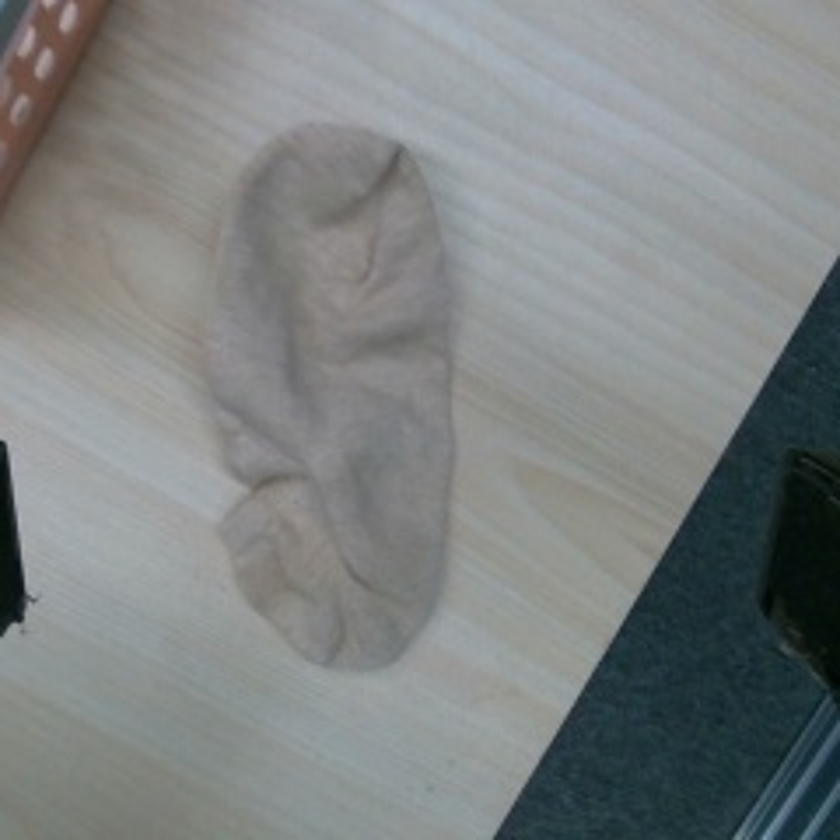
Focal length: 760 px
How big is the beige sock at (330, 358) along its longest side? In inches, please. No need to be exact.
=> ~7 in.
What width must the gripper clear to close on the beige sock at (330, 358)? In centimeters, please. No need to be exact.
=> ~8 cm.
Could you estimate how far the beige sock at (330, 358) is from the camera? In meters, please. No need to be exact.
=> ~0.25 m.
